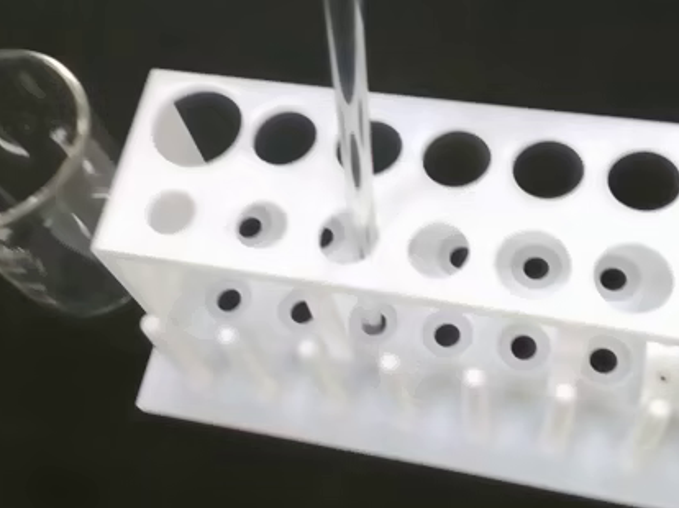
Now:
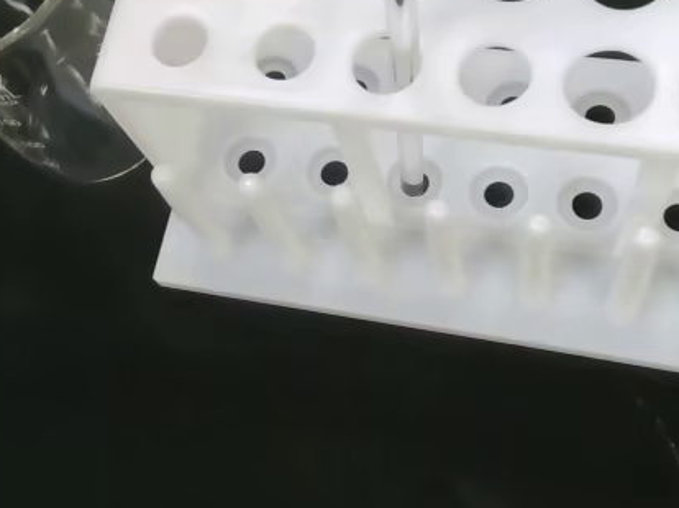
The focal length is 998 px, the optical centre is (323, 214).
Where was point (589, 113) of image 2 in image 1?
[527, 266]
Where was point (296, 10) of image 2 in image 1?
[272, 187]
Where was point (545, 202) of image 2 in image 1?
[487, 344]
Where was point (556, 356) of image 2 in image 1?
[496, 484]
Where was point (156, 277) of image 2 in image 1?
[139, 405]
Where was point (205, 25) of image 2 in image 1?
[194, 199]
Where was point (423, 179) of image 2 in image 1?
[381, 319]
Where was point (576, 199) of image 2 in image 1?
[514, 341]
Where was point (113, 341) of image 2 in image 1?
[100, 464]
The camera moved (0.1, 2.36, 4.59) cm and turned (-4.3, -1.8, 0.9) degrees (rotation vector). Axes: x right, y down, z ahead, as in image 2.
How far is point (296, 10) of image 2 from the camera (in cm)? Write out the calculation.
Same point in image 1: (272, 187)
Lens distortion: small
With the camera's turn undone = (272, 187) rotated by (4.3, 1.8, -0.9) degrees = (302, 112)
Shift in y = 112 − 10 = 102 px
Pixels from centre = 112 − 214 = -102 px
Depth = (focal length × move down − pixels from centre × move ahead) / shift = (998 × 2.36 − (-102) × 4.59) / 102 = (2355.28 − (-468.18)) / 102 = 2823.46 / 102 = 27.7 cm
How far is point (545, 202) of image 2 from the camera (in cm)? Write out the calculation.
Same point in image 1: (487, 344)
Lens distortion: small
With the camera's turn undone = (487, 344) rotated by (4.3, 1.8, -0.9) degrees = (520, 266)
Shift in y = 266 − 202 = 64 px
Pixels from centre = 266 − 214 = 52 px
Depth = (focal length × move down − pixels from centre × move ahead) / shift = (998 × 2.36 − 52 × 4.59) / 64 = (2355.28 − 238.68) / 64 = 2116.6 / 64 = 33.1 cm
